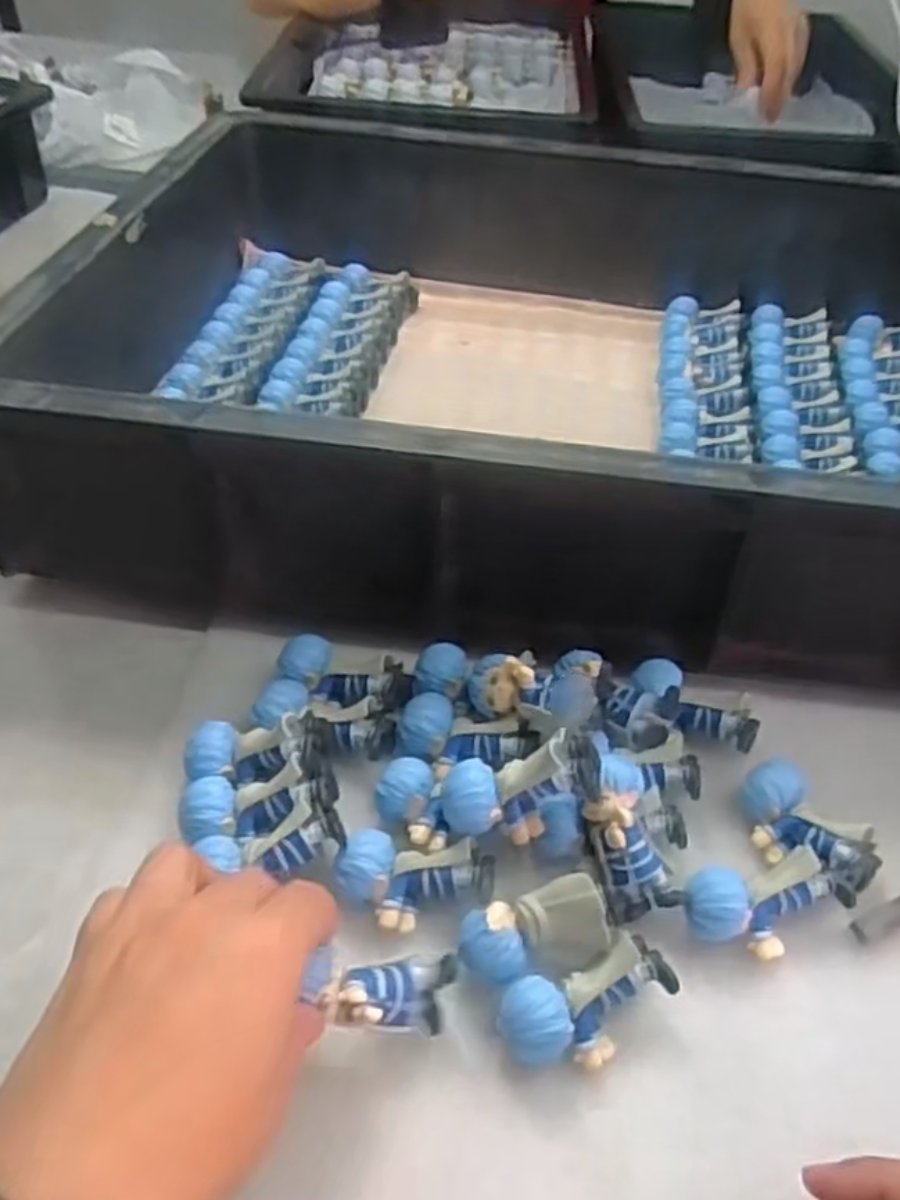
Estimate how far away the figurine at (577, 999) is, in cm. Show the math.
Opposite edges: (504, 1045), (676, 975)
Real span: about 6.6 cm
Apparent span = sqrt((676 - 504)^2 + (1045 - 975)^2) = 186 px
Focal length: about 940 px
Depth = focal length * real span / apparent span = 940 * 6.6 / 186 = 33.4 cm
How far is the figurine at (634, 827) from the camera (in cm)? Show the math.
Opposite edges: (608, 752), (661, 908)
Real span: about 6.5 cm
Apparent span = sqrt((661 - 608)^2 + (908 - 752)^2) = 165 px
Depth = focal length * real span / apparent span = 940 * 6.5 / 165 = 37.0 cm
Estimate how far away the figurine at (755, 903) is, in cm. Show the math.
Opposite edges: (686, 922), (847, 888)
Real span: about 6.5 cm
Apparent span = sqrt((847 - 686)^2 + (922 - 888)^2) = 165 px
Depth = focal length * real span / apparent span = 940 * 6.5 / 165 = 37.0 cm
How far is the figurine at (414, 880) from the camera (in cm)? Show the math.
Opposite edges: (333, 869), (490, 886)
Real span: about 6.1 cm
Apparent span = sqrt((490 - 333)^2 + (886 - 869)^2) = 158 px
Depth = focal length * real span / apparent span = 940 * 6.1 / 158 = 36.3 cm
